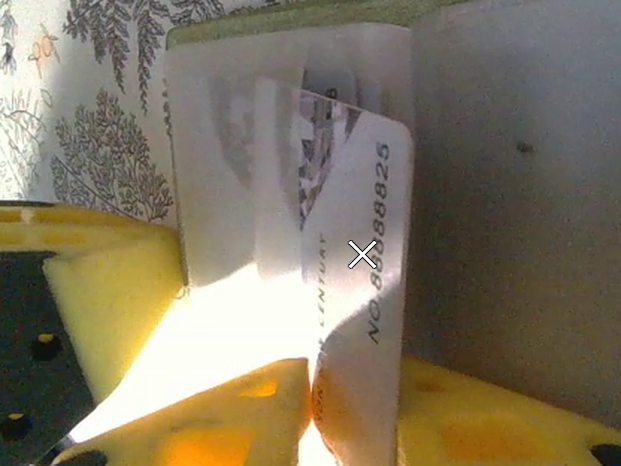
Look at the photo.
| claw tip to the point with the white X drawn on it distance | 28 millimeters |
